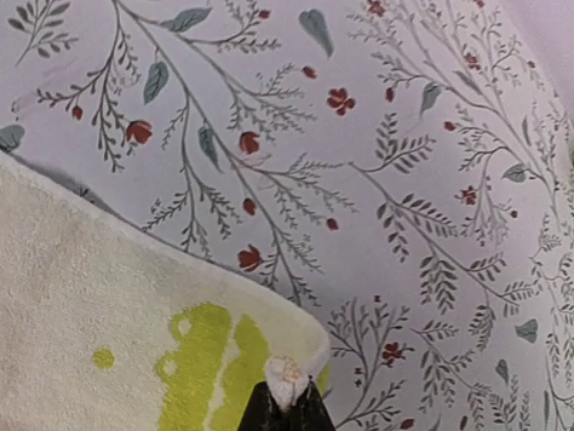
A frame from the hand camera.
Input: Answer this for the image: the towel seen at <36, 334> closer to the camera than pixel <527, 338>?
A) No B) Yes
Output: B
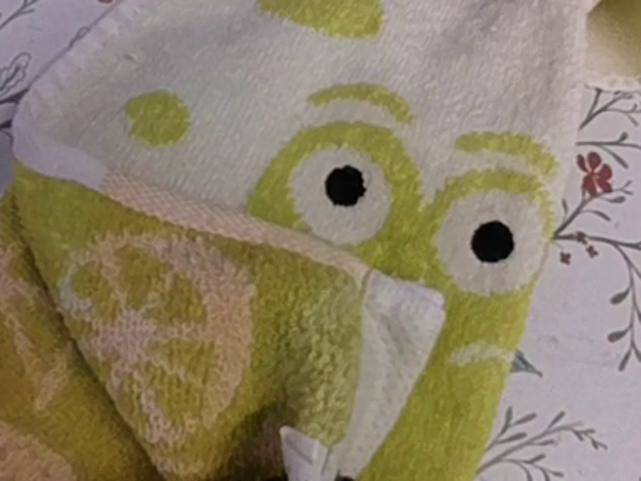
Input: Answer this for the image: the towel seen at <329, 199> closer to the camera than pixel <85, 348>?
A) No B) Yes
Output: A
